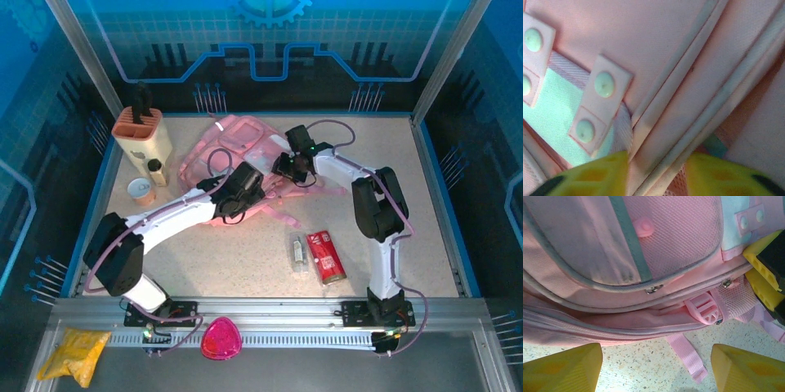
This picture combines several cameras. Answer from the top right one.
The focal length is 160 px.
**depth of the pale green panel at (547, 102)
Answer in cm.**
That's 11 centimeters.

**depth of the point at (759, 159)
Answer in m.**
Maybe 0.06 meters.

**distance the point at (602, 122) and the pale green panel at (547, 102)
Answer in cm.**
Around 5 centimeters, point to point.

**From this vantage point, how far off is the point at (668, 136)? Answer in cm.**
Estimated at 8 centimeters.

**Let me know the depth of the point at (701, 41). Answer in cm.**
The depth is 7 centimeters.

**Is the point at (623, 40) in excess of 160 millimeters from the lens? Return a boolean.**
False

